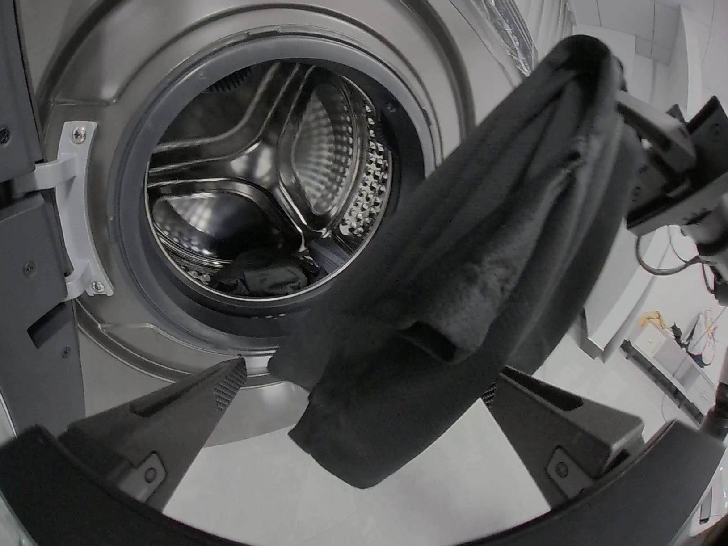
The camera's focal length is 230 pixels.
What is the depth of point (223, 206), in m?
0.428
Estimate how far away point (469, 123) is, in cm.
24.5
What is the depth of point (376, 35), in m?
0.150
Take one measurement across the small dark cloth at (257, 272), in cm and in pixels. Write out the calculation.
True size ≈ 18.8 cm
Edges: (217, 272), (323, 272)
Apparent size = 323 − 217 = 106 px
